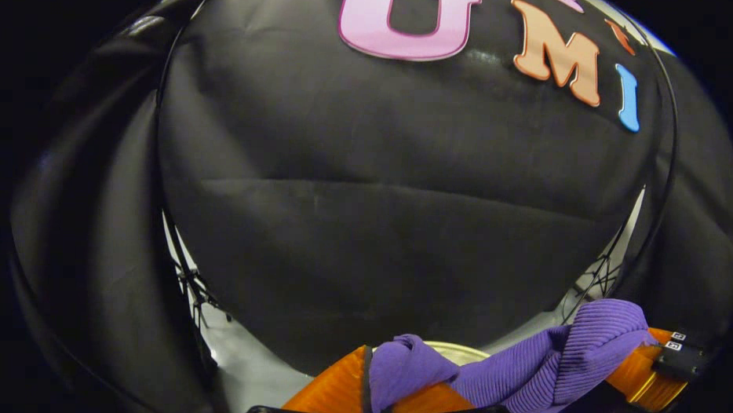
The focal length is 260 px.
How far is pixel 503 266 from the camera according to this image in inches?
23.12

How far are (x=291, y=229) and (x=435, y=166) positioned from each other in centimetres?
31.6

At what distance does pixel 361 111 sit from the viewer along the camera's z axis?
0.429 metres

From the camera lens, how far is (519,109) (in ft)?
1.423

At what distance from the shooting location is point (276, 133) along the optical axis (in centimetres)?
41.7

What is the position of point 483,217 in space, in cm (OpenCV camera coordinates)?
(26.5, 2.3, 52.4)

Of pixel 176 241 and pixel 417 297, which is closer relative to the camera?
pixel 176 241

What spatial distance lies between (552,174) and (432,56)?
0.415 metres

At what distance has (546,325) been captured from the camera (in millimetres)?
843

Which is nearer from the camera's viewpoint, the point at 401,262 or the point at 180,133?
the point at 180,133

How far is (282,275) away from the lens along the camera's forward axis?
1.662ft

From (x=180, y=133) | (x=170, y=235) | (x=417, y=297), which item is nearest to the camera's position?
(x=180, y=133)

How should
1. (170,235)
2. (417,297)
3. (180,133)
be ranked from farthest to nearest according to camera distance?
(417,297) → (170,235) → (180,133)

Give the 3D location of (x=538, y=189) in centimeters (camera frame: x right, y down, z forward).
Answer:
(41.5, -6.1, 50.6)

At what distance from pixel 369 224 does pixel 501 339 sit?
0.880 m

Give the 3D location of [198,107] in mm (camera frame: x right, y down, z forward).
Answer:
(-319, -227, 366)

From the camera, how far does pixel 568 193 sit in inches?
19.63

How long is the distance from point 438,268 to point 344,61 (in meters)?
0.549

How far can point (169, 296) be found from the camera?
1.251 feet

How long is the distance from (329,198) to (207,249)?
296 mm

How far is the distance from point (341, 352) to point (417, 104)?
76.0cm

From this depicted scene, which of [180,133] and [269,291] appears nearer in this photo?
[180,133]

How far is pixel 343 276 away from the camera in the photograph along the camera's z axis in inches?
21.04
